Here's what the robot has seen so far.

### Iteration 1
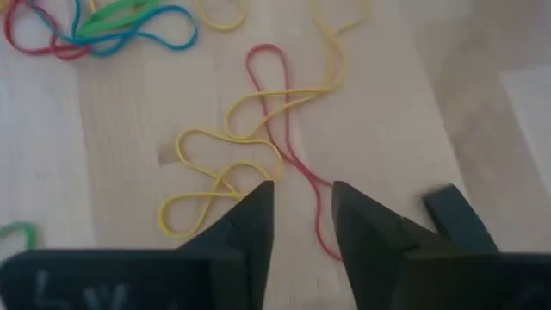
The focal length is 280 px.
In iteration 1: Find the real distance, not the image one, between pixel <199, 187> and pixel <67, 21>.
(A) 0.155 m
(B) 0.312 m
(A) 0.155 m

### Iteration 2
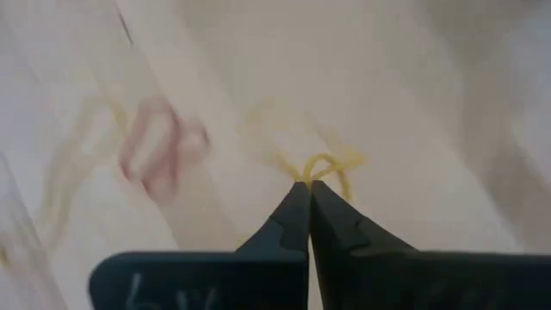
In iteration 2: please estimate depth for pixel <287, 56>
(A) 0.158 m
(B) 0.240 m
(B) 0.240 m
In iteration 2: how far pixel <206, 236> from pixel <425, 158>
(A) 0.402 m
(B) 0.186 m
(B) 0.186 m
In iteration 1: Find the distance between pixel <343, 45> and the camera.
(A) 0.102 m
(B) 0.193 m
(B) 0.193 m
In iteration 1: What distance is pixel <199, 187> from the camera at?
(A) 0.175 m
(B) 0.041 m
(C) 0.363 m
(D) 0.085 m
(A) 0.175 m
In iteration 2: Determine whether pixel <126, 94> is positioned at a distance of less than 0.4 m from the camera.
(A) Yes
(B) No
(A) Yes
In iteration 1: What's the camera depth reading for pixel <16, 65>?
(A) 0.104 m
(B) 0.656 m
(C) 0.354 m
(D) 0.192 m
(D) 0.192 m
